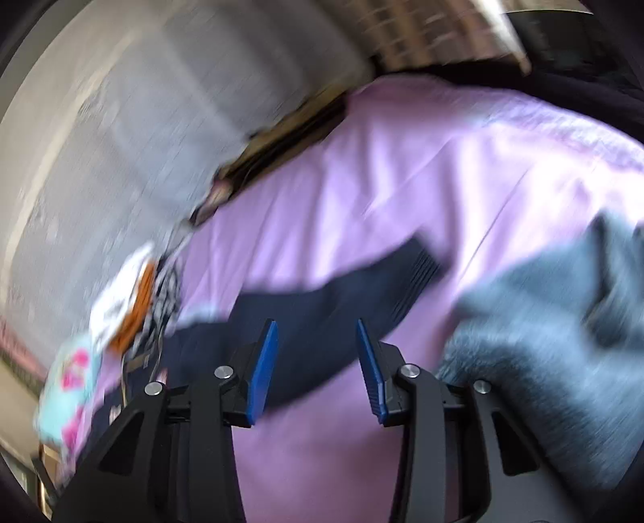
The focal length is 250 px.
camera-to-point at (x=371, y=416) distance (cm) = 11.7
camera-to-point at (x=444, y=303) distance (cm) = 13.9
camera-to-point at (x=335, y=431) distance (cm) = 12.1
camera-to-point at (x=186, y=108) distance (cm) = 47.8
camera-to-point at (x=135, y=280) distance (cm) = 39.5
